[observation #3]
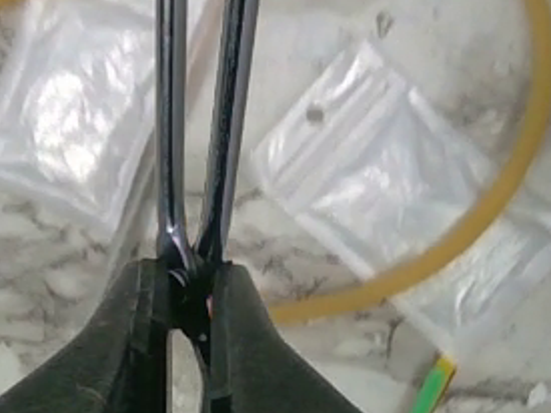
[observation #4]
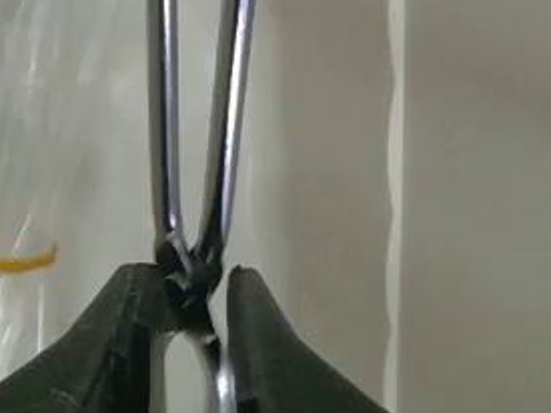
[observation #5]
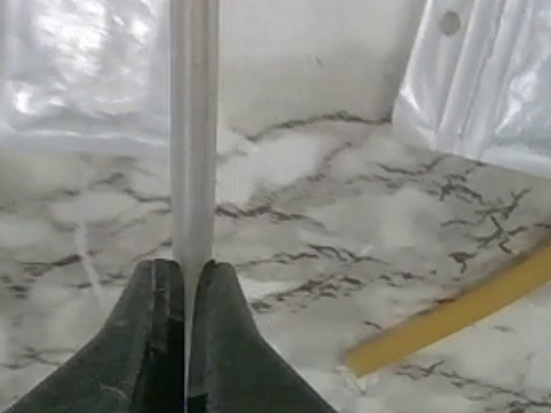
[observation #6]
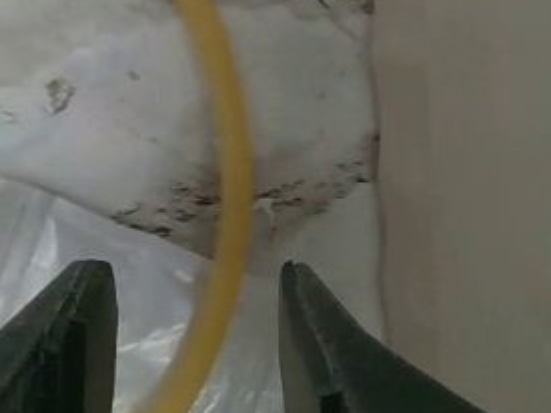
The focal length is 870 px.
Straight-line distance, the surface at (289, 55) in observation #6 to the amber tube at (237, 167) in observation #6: 3.0 cm.
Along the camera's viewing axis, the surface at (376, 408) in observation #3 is 29.9 cm out.
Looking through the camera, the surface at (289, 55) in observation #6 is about 21.0 cm away.
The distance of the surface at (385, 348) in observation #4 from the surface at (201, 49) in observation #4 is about 8.2 cm.
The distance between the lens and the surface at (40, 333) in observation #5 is 24.7 cm.
